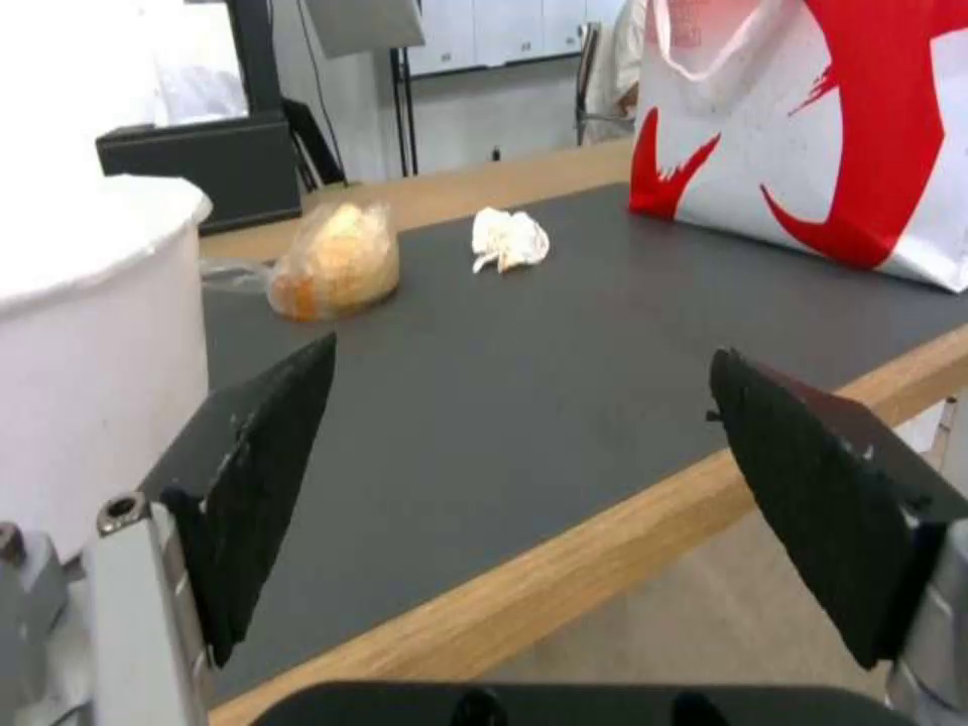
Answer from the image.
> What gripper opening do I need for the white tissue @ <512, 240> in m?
Roughly 0.045m.
